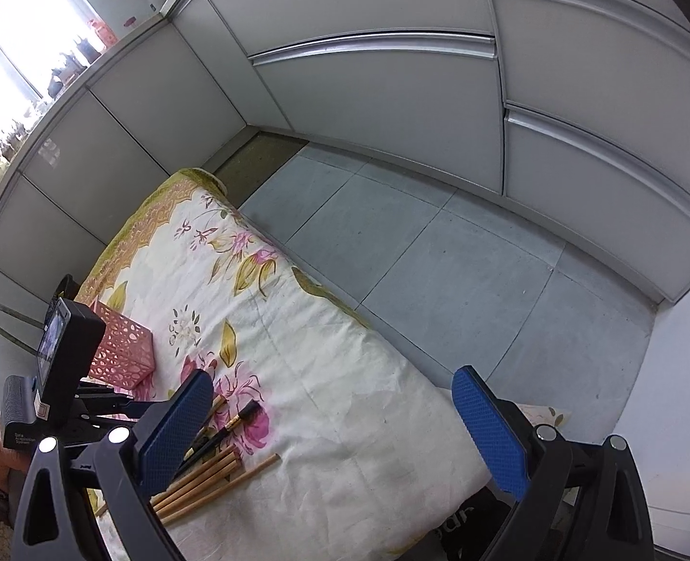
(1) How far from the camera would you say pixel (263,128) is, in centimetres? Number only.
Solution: 114.3
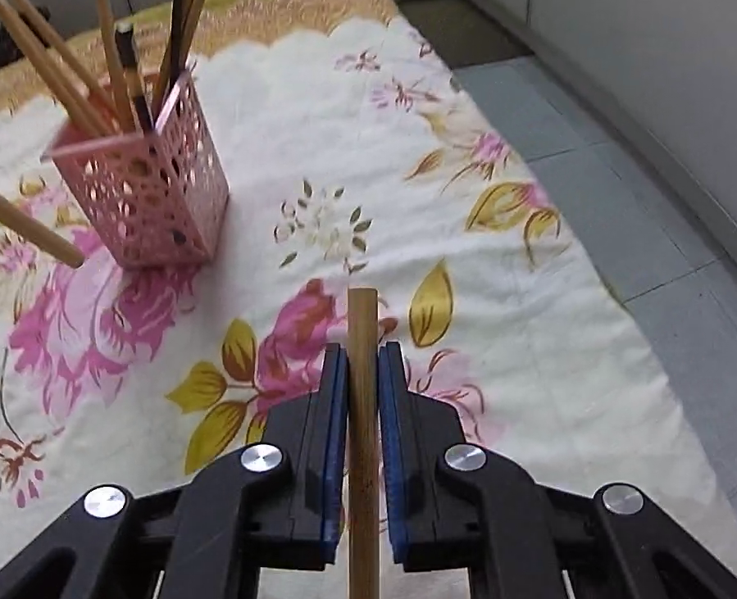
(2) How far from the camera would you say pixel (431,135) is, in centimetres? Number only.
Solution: 34.8
